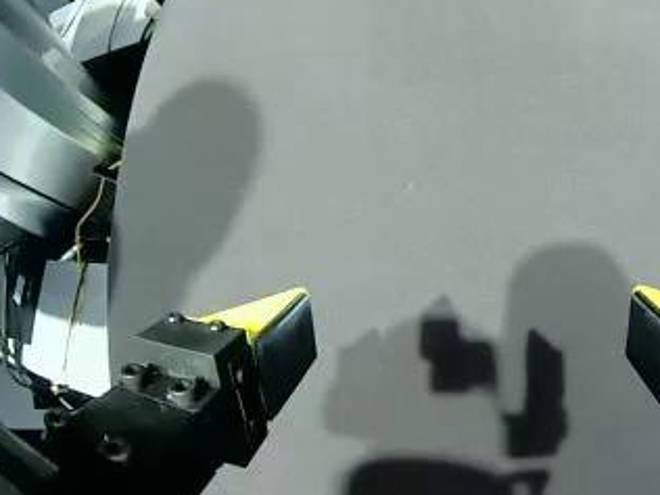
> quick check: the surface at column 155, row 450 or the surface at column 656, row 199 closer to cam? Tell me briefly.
The surface at column 155, row 450, I think.
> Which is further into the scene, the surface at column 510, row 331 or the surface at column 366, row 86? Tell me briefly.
The surface at column 366, row 86 is deeper.
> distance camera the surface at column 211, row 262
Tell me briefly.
310 millimeters or so.
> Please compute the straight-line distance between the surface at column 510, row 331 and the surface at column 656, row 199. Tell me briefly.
It's about 121 millimeters.
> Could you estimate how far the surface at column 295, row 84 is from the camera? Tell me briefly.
About 314 millimeters from the camera.
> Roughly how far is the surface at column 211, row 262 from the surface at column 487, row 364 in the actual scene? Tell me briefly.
Best guess: 192 millimeters.
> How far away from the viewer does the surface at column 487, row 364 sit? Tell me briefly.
236 millimeters from the camera.
